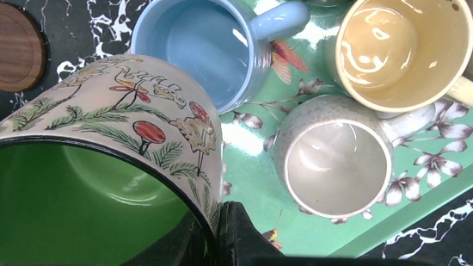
1. Viewing this photo upside down, on which side of the off-white mug at (398, 54) does the blue mug at (207, 33) appear: right or left?
right
2. Sweeping across the picture rightward, which of the off-white mug at (398, 54) or the blue mug at (207, 33) gets touched last?
the off-white mug
